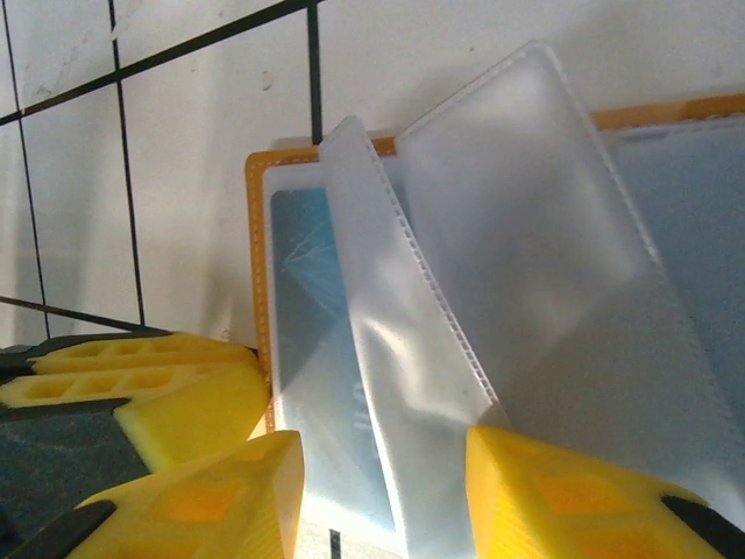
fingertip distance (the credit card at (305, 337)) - 3.8 centimeters.
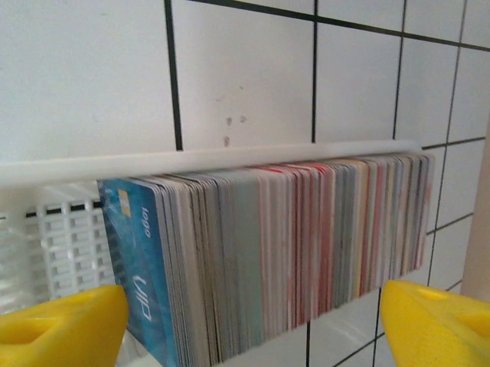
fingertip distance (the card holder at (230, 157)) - 6.4 centimeters.
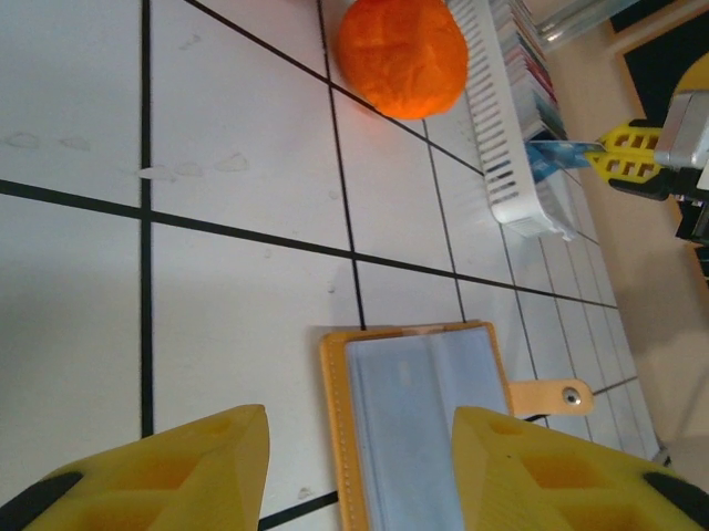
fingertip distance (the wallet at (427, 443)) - 11.6 centimeters.
